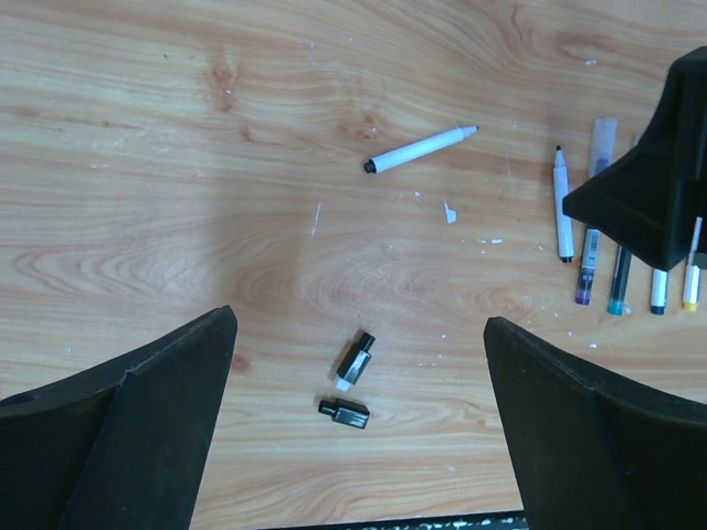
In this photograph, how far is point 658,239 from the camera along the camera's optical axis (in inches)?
8.67

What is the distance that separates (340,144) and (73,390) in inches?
8.84

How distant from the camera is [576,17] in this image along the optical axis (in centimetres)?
31.0

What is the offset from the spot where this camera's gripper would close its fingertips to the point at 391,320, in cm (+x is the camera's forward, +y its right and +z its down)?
(14.8, 2.2, 1.7)

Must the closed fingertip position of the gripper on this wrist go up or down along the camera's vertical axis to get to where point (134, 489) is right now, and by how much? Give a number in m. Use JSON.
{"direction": "down", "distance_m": 0.027}

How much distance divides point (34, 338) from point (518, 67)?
35.3cm

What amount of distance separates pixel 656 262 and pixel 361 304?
0.17 meters

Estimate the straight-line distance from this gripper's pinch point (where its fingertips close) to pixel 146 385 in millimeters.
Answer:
73

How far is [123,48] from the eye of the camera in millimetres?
239

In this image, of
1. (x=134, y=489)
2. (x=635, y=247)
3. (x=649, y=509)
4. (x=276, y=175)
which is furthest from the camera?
(x=276, y=175)

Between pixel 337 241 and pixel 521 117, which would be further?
pixel 521 117

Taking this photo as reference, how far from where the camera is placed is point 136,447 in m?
0.09

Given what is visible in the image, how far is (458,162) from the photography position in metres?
0.30

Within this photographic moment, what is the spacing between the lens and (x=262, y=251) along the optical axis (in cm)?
27.0

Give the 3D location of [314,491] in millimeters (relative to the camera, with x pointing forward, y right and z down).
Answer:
(296, -32, 154)

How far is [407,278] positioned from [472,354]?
7.8 centimetres

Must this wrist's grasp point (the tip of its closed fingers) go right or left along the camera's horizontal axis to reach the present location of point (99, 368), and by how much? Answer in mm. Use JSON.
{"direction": "left", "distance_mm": 58}

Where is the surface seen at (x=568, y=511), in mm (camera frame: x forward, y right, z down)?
(88, 43, 50)

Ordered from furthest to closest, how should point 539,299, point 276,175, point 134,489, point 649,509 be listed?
point 539,299, point 276,175, point 134,489, point 649,509

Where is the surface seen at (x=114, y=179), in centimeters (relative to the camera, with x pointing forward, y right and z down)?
(24.5, -14.1, -5.1)

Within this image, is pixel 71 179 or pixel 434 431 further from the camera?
pixel 434 431

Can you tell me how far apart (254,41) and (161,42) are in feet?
0.17

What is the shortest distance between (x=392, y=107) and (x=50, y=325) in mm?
245

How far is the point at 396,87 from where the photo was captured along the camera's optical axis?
0.28m

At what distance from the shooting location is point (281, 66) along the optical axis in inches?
10.30

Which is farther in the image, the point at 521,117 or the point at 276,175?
the point at 521,117

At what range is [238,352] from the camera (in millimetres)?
273
